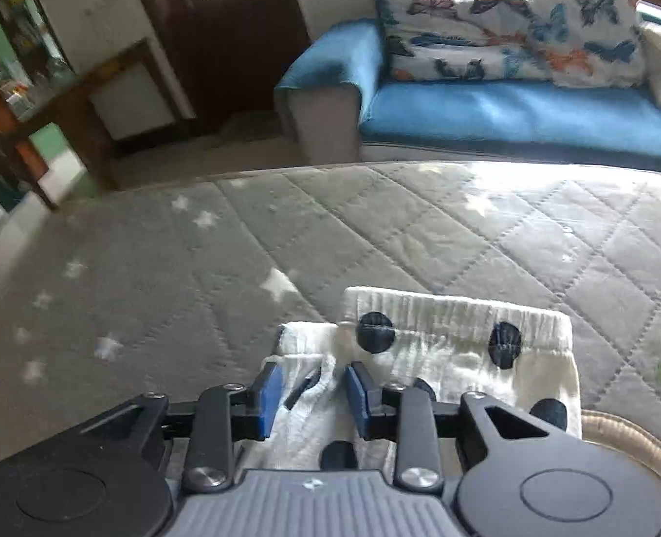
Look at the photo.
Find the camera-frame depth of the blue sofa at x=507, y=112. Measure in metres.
0.90
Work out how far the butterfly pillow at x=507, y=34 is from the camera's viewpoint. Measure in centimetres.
105
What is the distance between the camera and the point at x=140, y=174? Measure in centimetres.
204
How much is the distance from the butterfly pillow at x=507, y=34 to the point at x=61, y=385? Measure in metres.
1.56
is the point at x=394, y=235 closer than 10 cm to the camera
No
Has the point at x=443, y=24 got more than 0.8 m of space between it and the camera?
Yes
